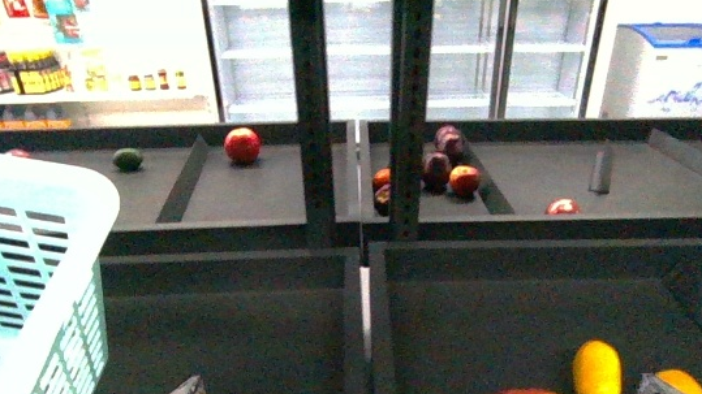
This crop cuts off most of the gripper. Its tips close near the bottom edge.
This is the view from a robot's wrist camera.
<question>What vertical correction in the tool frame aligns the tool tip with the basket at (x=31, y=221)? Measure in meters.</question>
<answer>Down 0.083 m.</answer>
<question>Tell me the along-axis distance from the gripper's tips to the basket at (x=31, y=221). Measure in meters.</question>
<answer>Roughly 0.264 m.</answer>
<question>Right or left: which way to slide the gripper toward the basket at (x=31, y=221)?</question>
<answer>Left.</answer>
